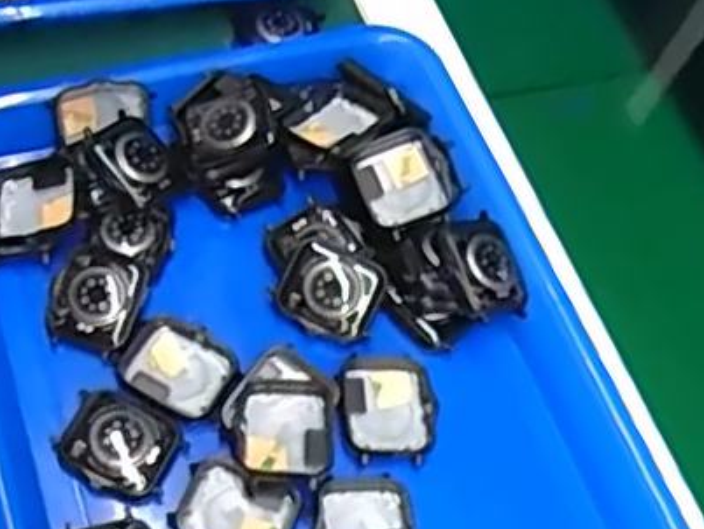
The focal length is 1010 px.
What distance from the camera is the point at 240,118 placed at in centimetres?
44.0

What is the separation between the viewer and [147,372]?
0.408 metres

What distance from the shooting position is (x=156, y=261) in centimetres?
43.3

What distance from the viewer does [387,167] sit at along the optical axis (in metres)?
0.452

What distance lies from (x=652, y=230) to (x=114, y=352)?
30.86 inches

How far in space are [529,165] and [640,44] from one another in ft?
0.537

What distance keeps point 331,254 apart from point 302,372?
0.170 ft

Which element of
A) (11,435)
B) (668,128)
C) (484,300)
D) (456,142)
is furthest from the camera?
(668,128)

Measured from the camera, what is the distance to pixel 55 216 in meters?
0.418

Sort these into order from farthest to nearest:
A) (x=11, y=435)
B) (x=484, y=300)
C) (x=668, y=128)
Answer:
(x=668, y=128) > (x=484, y=300) > (x=11, y=435)

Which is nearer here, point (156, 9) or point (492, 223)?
point (492, 223)

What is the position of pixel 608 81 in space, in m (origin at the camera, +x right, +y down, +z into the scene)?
(0.242, -0.173, 1.031)

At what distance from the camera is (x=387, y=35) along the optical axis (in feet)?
1.623

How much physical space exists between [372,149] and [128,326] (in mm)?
131

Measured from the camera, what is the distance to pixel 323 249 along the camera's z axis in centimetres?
43.0

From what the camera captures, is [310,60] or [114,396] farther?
[310,60]

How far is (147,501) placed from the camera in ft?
1.246

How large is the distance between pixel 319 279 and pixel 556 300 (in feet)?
0.322

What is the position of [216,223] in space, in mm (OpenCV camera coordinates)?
(-61, -18, 453)

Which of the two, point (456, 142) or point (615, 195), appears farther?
point (615, 195)

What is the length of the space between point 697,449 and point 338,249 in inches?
29.95

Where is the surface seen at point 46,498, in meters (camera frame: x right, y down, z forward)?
(-0.116, 0.089, 0.372)

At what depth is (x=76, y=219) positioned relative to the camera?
41.9 cm
